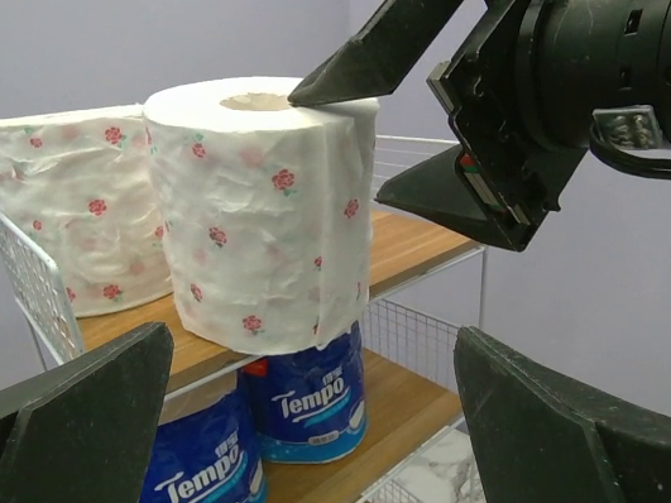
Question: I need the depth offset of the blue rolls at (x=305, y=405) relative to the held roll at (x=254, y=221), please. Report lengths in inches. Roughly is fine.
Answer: The gap is 6 inches.

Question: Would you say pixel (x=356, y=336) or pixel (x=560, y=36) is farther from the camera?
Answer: Pixel (x=356, y=336), I'd say.

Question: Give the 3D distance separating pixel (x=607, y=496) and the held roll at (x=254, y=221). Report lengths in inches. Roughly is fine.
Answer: Approximately 6 inches.

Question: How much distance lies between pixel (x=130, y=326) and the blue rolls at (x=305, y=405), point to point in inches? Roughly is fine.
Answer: Around 6 inches.

